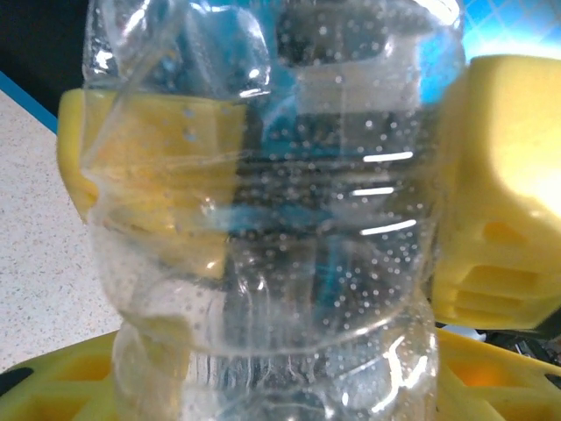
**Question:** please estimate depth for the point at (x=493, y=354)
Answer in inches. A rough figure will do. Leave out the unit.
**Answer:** 3

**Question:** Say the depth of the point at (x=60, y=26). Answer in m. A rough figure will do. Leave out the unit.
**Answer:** 0.54

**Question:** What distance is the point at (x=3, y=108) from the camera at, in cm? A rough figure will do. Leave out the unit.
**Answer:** 51

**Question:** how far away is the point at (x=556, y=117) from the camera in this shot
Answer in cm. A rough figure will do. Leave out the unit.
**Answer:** 4

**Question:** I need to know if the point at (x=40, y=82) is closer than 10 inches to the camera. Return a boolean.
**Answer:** False

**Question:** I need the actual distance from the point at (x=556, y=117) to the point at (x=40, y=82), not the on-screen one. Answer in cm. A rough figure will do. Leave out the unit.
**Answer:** 73

